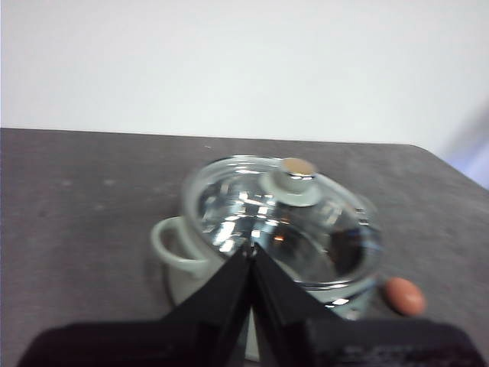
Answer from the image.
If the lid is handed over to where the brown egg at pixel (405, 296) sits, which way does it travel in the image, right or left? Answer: right
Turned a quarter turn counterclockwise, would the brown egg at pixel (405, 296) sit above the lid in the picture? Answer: yes
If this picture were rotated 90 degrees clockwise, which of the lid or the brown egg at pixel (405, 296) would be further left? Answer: the brown egg
